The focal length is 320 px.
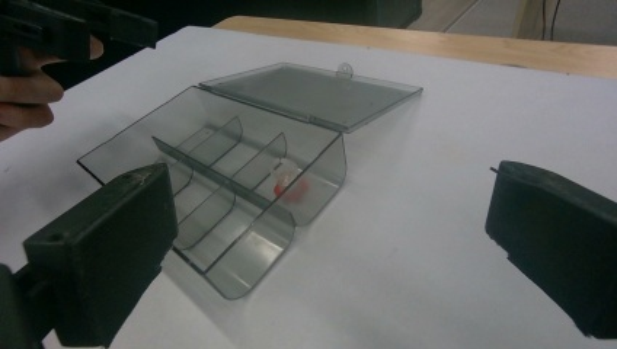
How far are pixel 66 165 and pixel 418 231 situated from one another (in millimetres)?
366

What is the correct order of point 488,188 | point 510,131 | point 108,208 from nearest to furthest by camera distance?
point 108,208
point 488,188
point 510,131

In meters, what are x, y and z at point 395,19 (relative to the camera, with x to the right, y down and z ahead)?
(0.459, -0.816, 1.643)

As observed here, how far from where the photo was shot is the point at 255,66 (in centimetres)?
41.5

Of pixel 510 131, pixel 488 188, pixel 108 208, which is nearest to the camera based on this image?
pixel 108 208

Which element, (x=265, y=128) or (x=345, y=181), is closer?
(x=345, y=181)

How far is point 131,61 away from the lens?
1.747 feet

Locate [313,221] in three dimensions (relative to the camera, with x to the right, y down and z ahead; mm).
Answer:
(4, 32, 220)

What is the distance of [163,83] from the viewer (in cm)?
44.0

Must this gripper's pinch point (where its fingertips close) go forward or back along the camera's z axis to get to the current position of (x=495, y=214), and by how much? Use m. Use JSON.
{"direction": "back", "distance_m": 0.030}

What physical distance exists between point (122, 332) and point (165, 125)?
0.595ft

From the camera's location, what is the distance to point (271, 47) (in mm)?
448

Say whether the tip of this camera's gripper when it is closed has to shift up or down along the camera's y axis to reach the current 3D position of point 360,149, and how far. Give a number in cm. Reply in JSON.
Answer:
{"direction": "up", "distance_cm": 3.0}

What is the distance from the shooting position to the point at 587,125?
0.228 m

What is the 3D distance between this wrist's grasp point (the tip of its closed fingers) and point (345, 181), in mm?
130

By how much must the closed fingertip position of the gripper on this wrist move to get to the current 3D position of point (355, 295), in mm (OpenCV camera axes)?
(18, 60, 65)

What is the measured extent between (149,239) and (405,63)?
0.335 m

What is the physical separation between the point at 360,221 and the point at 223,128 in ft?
0.497

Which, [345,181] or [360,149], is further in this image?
[360,149]

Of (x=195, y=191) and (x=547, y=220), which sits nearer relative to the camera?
(x=547, y=220)

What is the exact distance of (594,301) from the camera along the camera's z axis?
2.40 inches

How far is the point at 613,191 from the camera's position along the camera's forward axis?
188 mm

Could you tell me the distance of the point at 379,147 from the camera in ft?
0.850

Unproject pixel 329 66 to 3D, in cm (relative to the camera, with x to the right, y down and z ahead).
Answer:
(2.6, -13.0, 37.4)

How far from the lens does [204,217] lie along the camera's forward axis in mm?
238

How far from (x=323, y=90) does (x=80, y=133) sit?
0.304 meters

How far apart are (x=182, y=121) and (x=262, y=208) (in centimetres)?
14.8
